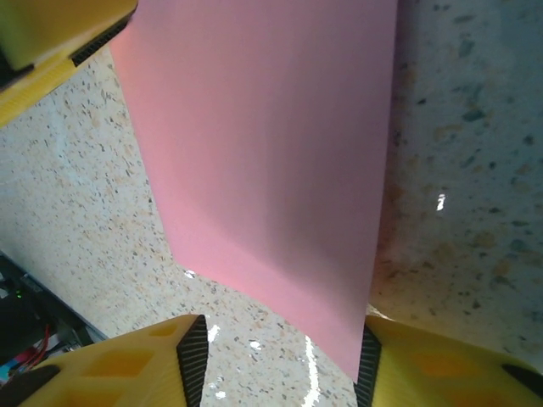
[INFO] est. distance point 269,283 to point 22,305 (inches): 14.6
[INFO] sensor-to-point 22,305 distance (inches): 14.0
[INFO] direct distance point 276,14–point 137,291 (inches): 7.0
